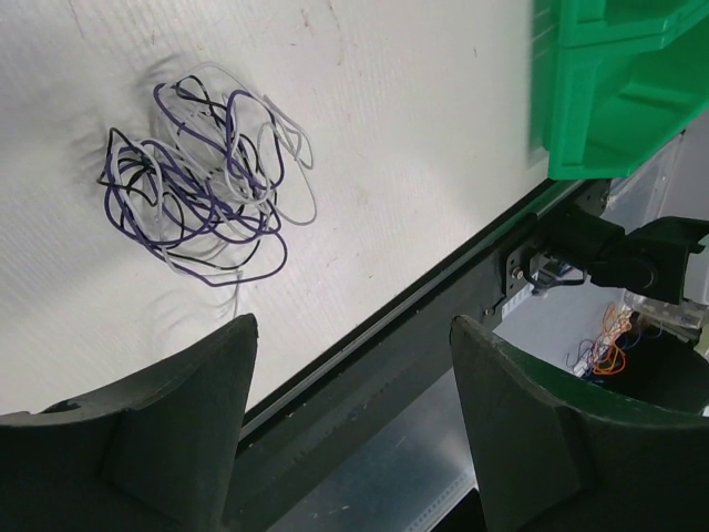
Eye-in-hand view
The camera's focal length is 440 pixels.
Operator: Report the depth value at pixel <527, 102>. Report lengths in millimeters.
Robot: It's roughly 375 mm from the lens.
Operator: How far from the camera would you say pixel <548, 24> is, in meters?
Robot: Its depth is about 0.34 m.
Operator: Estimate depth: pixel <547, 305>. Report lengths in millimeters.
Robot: Close to 616 mm.
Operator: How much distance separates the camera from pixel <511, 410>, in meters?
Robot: Roughly 0.09 m.
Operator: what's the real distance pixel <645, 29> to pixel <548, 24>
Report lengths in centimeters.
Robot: Around 7 cm, point to point.
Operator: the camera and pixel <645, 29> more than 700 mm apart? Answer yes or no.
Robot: No
